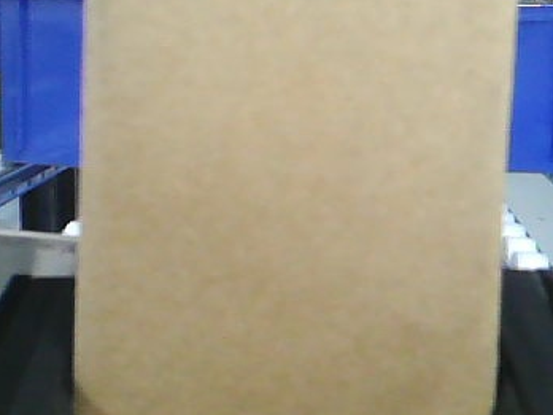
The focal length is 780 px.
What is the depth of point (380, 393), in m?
0.086
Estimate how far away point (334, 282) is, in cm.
8.5
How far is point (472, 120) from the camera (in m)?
0.086
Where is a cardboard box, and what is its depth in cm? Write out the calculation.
Location: (297, 118)
Opposite edges: (85, 132), (508, 137)
Size in the image = sqrt((508 - 85)**2 + (137 - 132)**2) = 423 px
Real size ~ 4.6 cm
Depth = focal length * real size / size in the image = 780 * 4.6 / 423 = 8.5 cm
